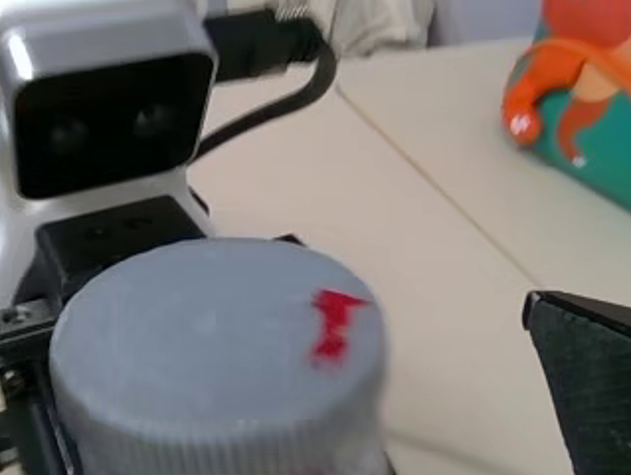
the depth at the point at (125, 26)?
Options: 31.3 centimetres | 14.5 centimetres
14.5 centimetres
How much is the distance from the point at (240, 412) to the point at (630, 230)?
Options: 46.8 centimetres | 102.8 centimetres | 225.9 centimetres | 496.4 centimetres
46.8 centimetres
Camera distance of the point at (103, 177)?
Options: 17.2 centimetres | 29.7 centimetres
17.2 centimetres
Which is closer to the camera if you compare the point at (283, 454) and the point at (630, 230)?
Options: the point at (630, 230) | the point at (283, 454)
the point at (283, 454)
